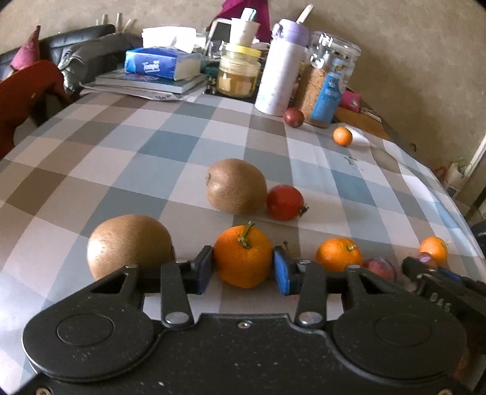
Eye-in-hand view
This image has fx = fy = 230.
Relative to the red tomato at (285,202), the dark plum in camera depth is farther.
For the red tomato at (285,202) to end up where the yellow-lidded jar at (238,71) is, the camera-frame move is 0.05 metres to the left, 0.26 metres up and 0.21 metres forward.
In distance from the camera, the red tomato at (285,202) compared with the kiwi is farther.
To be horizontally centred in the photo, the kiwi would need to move right.
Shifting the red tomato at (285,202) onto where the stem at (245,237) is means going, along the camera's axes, 0.04 metres to the left, 0.02 metres down and 0.06 metres back.
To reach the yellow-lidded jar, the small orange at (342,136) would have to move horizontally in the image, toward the left.
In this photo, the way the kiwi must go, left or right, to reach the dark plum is right.
